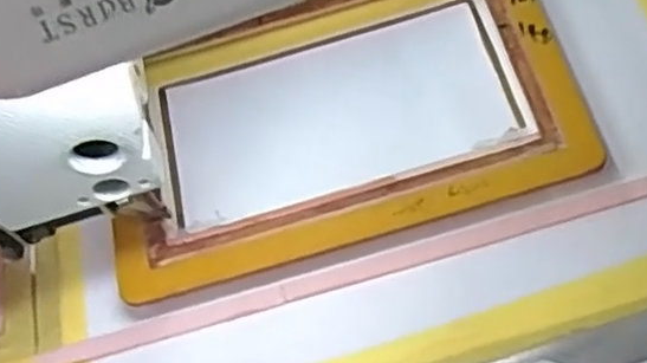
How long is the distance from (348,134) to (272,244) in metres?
0.087

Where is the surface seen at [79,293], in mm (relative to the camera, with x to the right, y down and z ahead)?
(-115, 55, 375)

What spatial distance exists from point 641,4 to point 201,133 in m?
0.240

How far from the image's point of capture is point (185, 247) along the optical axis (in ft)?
1.187

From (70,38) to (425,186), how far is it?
0.643ft

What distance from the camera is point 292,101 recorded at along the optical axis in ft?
1.346

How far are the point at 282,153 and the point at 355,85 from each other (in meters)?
0.054

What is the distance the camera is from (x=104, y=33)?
190mm

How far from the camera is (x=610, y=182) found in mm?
350

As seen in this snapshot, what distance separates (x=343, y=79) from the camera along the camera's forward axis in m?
0.416

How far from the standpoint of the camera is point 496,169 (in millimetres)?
346

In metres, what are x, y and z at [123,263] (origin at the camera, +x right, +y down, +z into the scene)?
(-0.091, 0.038, 0.360)

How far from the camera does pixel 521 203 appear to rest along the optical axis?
348mm

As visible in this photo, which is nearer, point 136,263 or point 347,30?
point 136,263

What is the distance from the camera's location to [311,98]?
412mm

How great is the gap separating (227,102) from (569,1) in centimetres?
19.0

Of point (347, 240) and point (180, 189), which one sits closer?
point (347, 240)

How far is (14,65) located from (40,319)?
8.64 inches

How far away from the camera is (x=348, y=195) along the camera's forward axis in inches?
14.15

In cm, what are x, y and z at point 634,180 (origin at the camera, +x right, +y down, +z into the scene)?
(14.7, -0.1, 34.8)

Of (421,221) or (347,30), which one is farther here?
(347,30)
